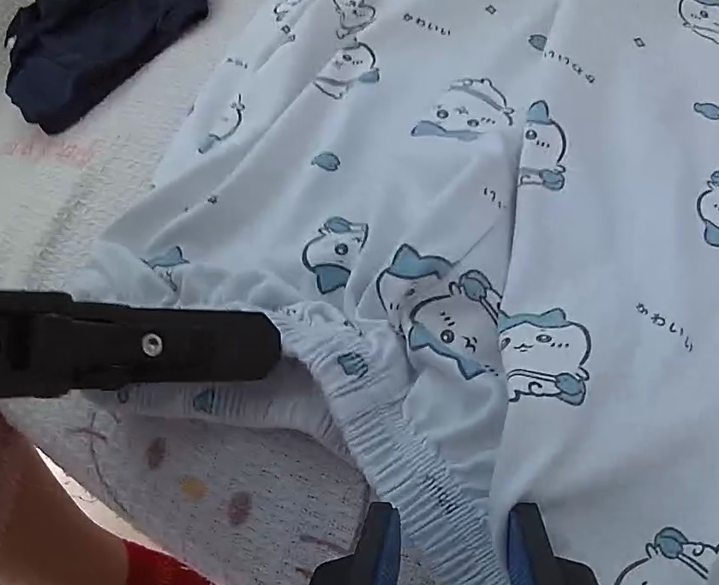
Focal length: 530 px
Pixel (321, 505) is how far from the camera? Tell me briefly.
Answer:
Depth: 14.7 centimetres.
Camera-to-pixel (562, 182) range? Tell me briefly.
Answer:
The camera is 16.3 centimetres from pixel (562, 182).
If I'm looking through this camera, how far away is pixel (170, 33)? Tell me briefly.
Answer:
The depth is 27.9 centimetres.
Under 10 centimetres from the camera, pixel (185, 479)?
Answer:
No
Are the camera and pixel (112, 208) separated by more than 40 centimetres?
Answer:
No
